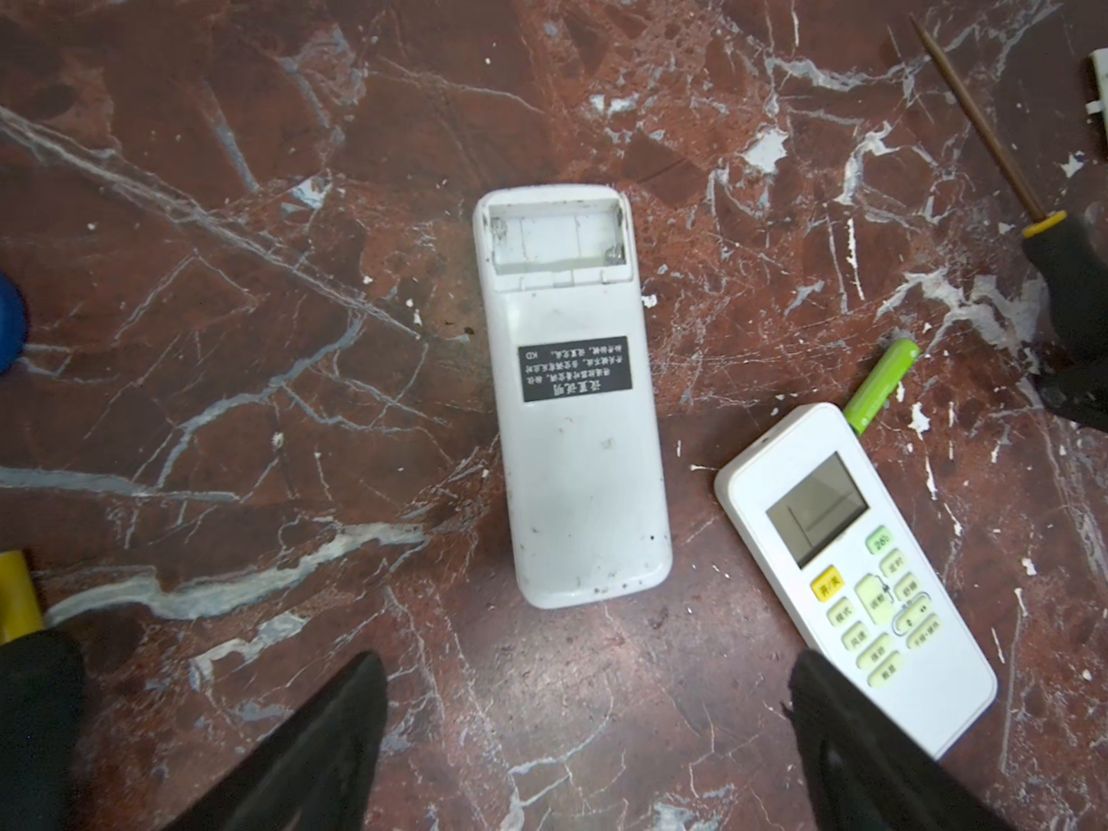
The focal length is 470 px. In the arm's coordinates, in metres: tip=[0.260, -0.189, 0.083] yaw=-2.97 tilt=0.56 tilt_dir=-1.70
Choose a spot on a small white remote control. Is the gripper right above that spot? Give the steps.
Small white remote control: at (800, 492)
Where the gripper would land: (550, 594)
Gap right in the image ≈ 0.092 m
Gap up in the image ≈ 0.029 m
Image right, in the arm's axes = (cos(yaw), sin(yaw)) = (cos(-2.97), sin(-2.97)) = (-0.985, -0.171)
Image up, in the arm's axes = (-sin(yaw), cos(yaw)) = (0.171, -0.985)
Move = gap right × image right + gap up × image up = 0.092 × (-0.985, -0.171) + 0.029 × (0.171, -0.985) = (-0.086, -0.044) m
New position = tip + move = (0.260, -0.189) + (-0.086, -0.044) = (0.174, -0.233) m
Distance to move = √((-0.086)² + (-0.044)²) = 0.097 m
Lined up (within 0.02 m)? 0.097 ≥ 0.02, so no
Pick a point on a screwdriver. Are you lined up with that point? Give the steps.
Screwdriver: at (1100, 309)
Where the gripper would land: (550, 594)
Gap right in the image ≈ 0.217 m
Gap up in the image ≈ 0.094 m
Image right, in the arm's axes = (cos(yaw), sin(yaw)) = (cos(-2.97), sin(-2.97)) = (-0.985, -0.171)
Image up, in the arm's axes = (-sin(yaw), cos(yaw)) = (0.171, -0.985)
Move = gap right × image right + gap up × image up = 0.217 × (-0.985, -0.171) + 0.094 × (0.171, -0.985) = (-0.198, -0.130) m
New position = tip + move = (0.260, -0.189) + (-0.198, -0.130) = (0.062, -0.319) m
Distance to move = √((-0.198)² + (-0.130)²) = 0.237 m
Lined up (within 0.02 m)? 0.237 ≥ 0.02, so no
